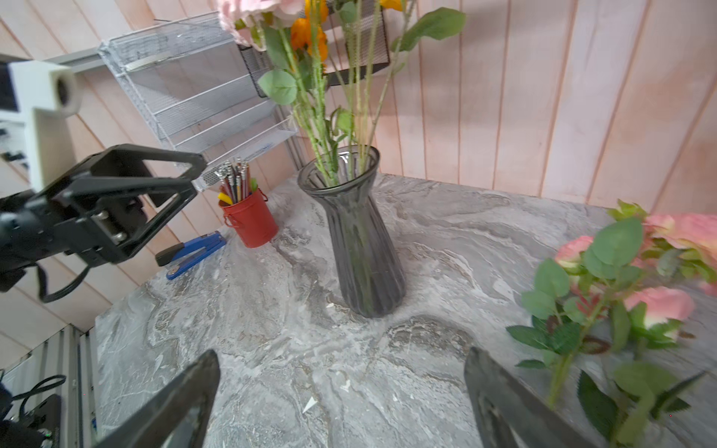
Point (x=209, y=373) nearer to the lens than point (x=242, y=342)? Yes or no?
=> Yes
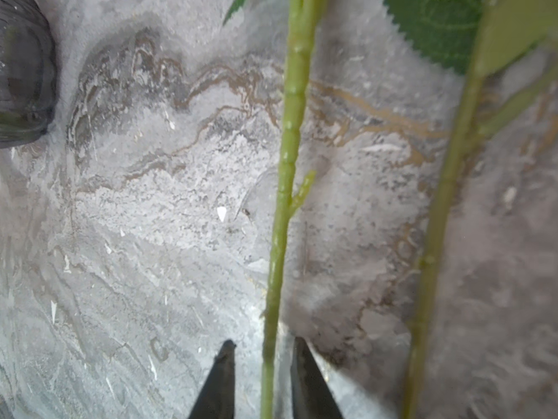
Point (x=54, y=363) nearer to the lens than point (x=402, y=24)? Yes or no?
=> No
